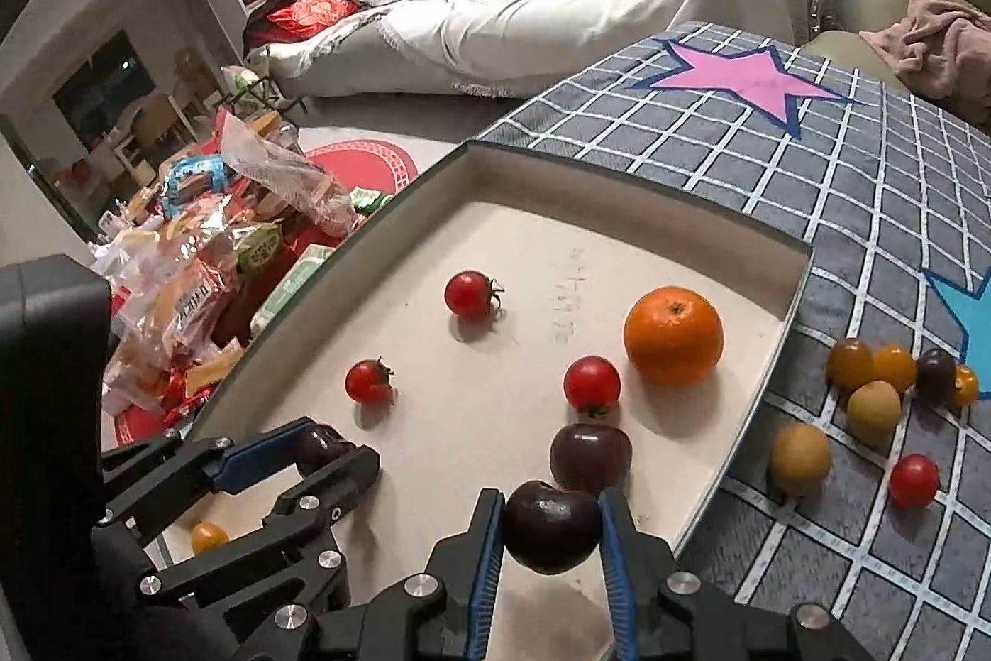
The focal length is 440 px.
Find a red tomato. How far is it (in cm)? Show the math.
Pixel: (593, 384)
Opposite edges: (571, 364), (612, 406)
Size in the image = √((612 − 571)² + (406 − 364)²) = 59 px
Real size ≈ 2.2 cm
Depth = focal length × real size / size in the image = 440 × 2.2 / 59 = 16.4 cm
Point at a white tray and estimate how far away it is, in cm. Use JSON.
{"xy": [577, 240], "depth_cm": 22.0}
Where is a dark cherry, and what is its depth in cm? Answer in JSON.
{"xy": [550, 528], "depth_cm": 10.6}
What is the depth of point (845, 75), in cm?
30.8
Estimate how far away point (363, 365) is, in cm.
18.0
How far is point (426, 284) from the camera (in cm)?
22.3
